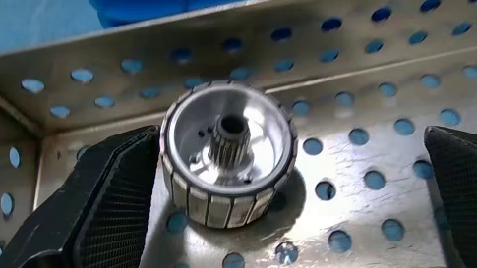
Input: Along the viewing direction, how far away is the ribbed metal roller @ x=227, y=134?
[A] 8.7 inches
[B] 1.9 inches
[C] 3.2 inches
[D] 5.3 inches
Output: [C]
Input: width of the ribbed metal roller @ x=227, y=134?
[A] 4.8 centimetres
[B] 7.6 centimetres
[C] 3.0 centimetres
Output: [C]
